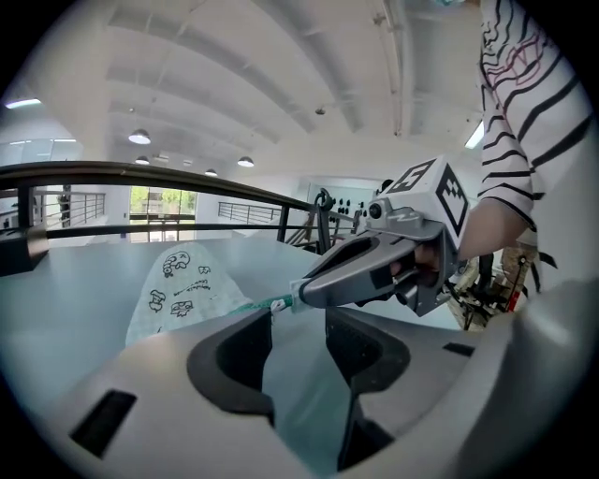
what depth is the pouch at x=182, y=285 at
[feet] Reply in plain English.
0.5ft from the camera.

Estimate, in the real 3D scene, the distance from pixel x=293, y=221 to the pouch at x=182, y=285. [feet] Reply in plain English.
That's roughly 13.9ft.

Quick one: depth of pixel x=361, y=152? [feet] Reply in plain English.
12.7ft, roughly.

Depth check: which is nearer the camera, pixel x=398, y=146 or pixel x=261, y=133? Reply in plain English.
Going with pixel x=398, y=146.

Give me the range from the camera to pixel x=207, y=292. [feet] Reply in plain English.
Estimated at 0.5ft.

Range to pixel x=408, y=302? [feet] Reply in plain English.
Maybe 0.4ft.

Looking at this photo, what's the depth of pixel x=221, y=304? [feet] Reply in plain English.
0.5ft or so.

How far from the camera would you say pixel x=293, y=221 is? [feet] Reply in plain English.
About 14.2ft.

